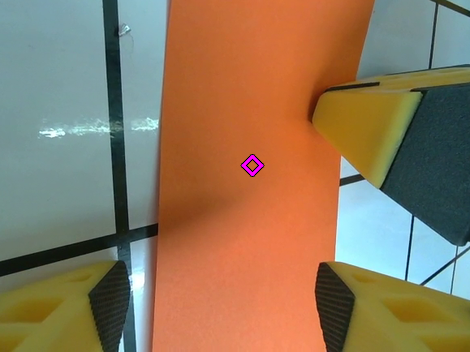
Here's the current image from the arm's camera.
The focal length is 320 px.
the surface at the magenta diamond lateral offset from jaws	Right by 0.011 m
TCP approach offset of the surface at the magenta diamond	0.039 m
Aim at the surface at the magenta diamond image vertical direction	Up
